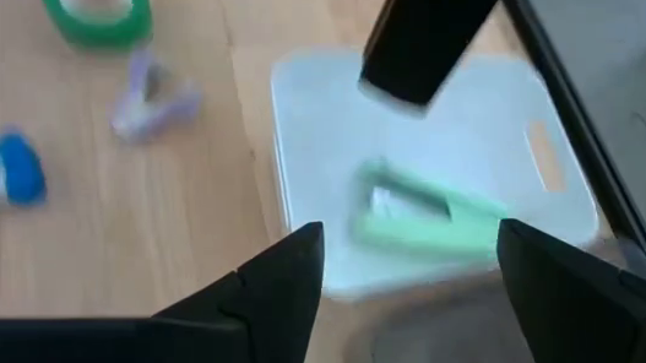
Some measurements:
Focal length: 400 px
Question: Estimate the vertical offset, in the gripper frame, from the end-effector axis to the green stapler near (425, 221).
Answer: Down 7.0 centimeters

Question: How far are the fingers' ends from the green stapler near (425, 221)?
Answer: Approx. 15.7 centimeters

